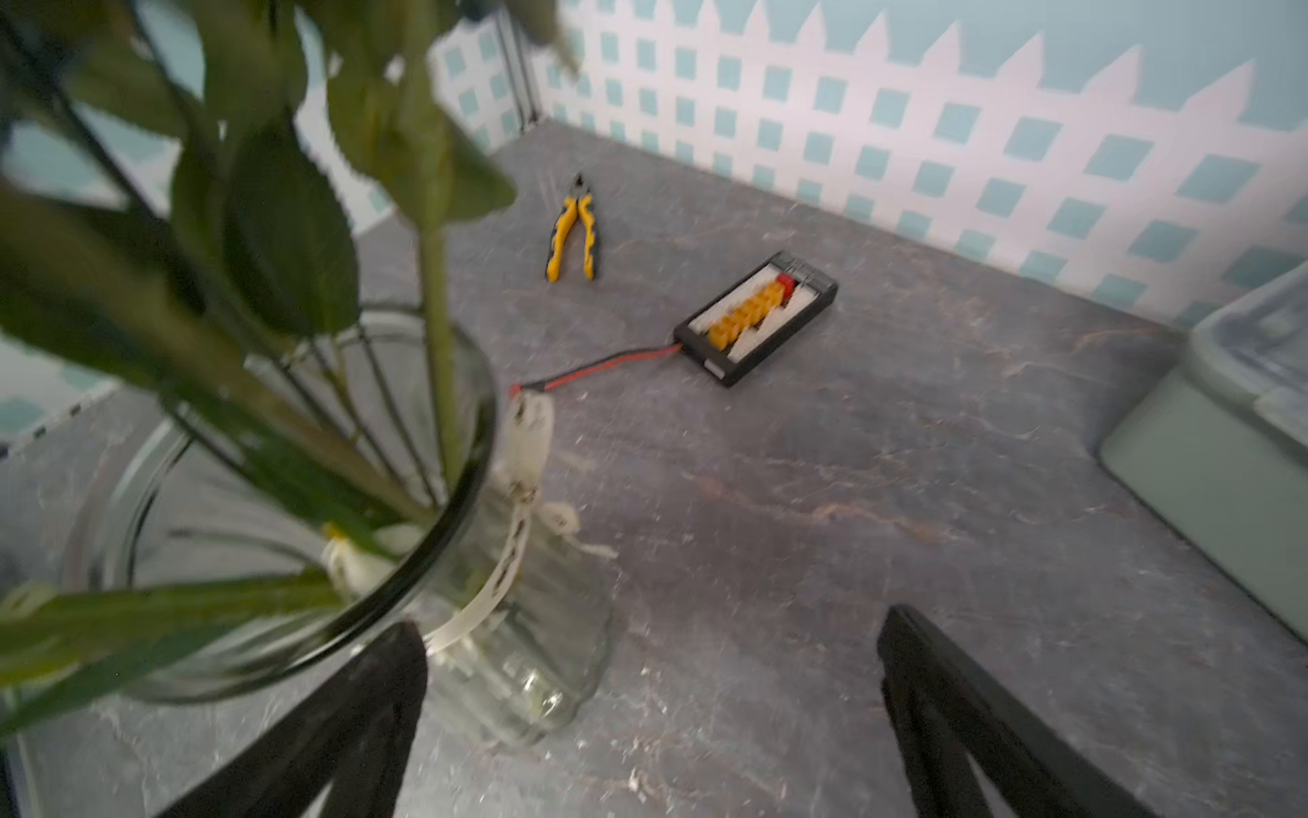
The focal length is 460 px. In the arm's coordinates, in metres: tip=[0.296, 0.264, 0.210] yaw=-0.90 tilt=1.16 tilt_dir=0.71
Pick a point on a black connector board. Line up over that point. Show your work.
Black connector board: at (746, 322)
Where the gripper would land: (673, 751)
Gap right in the image ~ 0.073 m
Gap up in the image ~ 0.278 m
Image right, in the arm's axes = (cos(yaw), sin(yaw)) = (cos(-0.90), sin(-0.90)) = (0.622, -0.783)
Image up, in the arm's axes = (-sin(yaw), cos(yaw)) = (0.783, 0.622)
Move = gap right * image right + gap up * image up = 0.073 * (0.622, -0.783) + 0.278 * (0.783, 0.622) = (0.263, 0.116) m
New position = tip + move = (0.296, 0.264) + (0.263, 0.116) = (0.559, 0.380) m
Length of the move = sqrt(0.263**2 + 0.116**2) = 0.287 m
Lined up before the move (within 0.02 m)? 0.287 >= 0.02, so no
